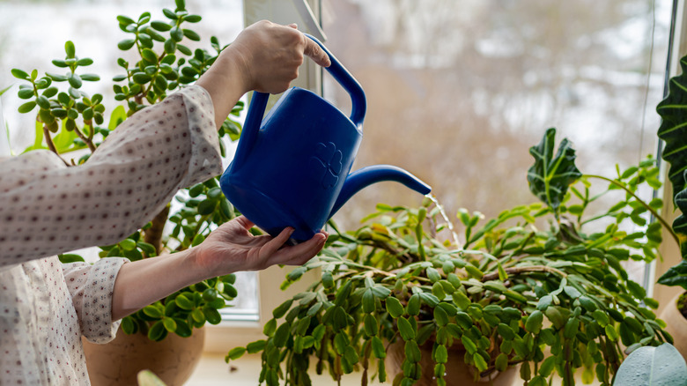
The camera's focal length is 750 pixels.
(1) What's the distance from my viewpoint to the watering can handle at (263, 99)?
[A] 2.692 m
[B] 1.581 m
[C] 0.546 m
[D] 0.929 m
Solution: [D] 0.929 m
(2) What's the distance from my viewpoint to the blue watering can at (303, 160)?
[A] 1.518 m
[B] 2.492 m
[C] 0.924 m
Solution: [C] 0.924 m
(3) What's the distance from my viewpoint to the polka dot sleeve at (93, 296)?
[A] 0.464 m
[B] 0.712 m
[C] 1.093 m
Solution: [C] 1.093 m
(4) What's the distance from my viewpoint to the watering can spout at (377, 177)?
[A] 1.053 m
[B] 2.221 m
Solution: [A] 1.053 m
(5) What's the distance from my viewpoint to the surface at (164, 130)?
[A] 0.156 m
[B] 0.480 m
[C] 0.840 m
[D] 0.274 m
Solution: [C] 0.840 m
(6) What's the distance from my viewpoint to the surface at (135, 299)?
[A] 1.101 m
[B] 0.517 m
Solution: [A] 1.101 m
